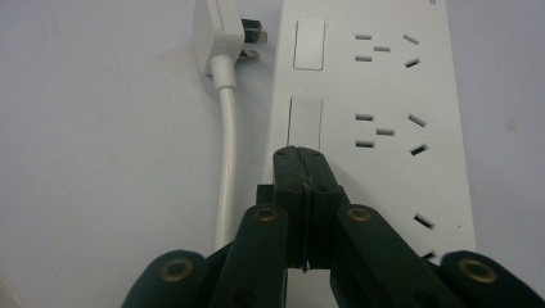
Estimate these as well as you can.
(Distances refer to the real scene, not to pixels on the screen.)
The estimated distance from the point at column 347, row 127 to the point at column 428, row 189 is 4 centimetres.
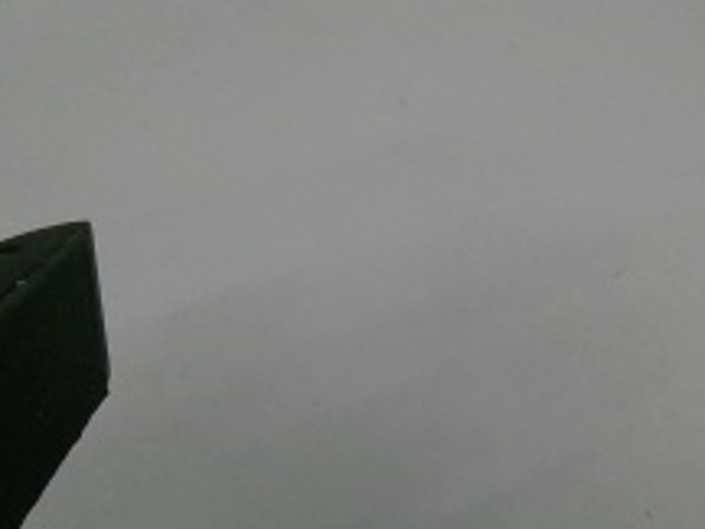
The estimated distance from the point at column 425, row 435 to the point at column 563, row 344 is 4 centimetres.
